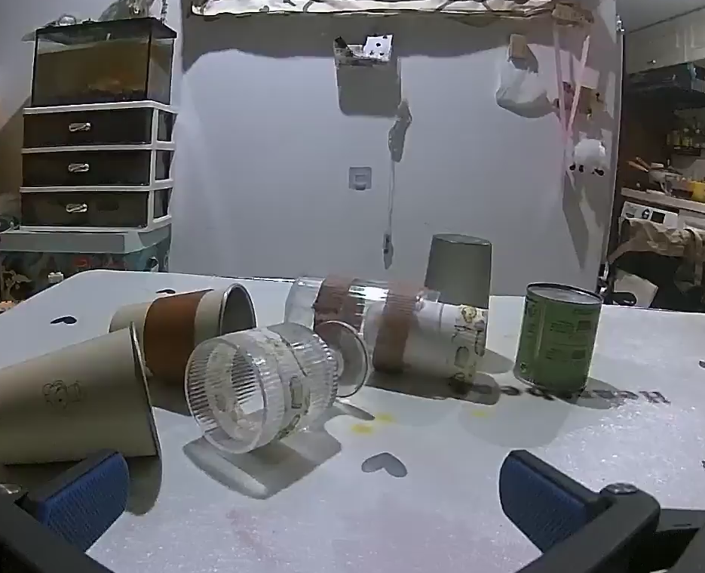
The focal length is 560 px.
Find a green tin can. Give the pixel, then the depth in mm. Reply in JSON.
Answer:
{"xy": [556, 350], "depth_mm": 475}

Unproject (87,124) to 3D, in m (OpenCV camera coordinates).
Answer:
(-0.577, -0.366, 1.115)

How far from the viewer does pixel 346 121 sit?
4.403ft

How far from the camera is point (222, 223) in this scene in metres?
1.40

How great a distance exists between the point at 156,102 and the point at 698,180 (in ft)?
9.70

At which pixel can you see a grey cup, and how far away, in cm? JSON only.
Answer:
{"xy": [459, 272], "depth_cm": 54.1}

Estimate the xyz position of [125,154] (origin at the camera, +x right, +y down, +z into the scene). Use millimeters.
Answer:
(-490, -295, 1140)

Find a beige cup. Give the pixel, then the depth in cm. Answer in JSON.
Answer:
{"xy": [64, 406], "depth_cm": 27.7}

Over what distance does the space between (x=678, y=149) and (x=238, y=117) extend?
314.6cm

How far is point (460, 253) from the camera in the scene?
1.769ft

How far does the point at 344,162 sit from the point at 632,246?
79.1 centimetres

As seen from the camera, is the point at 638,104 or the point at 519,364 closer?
the point at 519,364

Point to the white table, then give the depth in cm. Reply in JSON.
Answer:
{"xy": [390, 535], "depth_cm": 27.6}

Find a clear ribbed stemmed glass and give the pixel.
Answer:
(262,391)

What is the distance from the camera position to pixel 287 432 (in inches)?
13.50

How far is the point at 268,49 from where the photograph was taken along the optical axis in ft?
4.25

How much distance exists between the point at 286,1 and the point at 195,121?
0.38 metres

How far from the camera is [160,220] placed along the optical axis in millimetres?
1285

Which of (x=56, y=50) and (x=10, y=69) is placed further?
(x=10, y=69)

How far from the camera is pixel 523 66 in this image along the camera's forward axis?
130.0cm

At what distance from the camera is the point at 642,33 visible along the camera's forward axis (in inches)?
117.97

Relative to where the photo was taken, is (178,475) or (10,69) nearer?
(178,475)

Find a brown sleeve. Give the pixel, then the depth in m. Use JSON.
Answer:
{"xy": [183, 321], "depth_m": 0.403}
